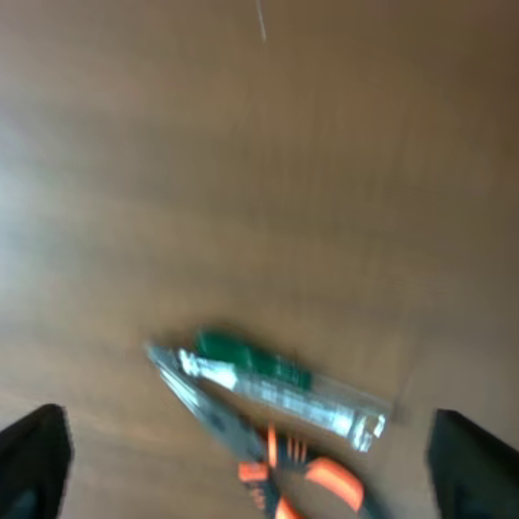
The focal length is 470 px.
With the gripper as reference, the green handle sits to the left.
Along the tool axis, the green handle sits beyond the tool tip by 6 inches.
